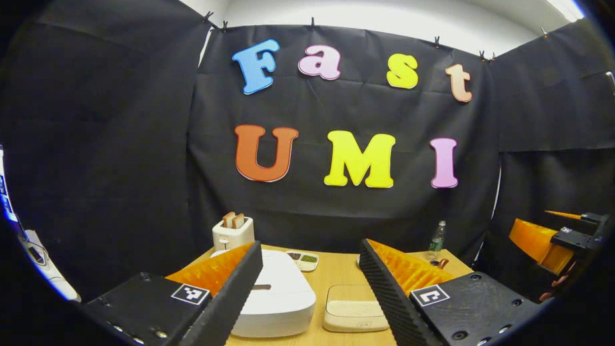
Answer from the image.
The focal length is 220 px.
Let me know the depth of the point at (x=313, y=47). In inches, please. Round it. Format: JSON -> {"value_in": 37}
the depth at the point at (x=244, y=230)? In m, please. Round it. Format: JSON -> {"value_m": 0.78}
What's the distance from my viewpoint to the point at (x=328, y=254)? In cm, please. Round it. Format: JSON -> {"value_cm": 89}
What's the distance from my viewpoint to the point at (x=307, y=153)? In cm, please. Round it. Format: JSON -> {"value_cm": 101}
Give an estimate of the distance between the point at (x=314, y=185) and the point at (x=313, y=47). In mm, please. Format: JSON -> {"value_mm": 829}
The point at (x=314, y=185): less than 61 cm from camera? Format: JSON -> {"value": false}
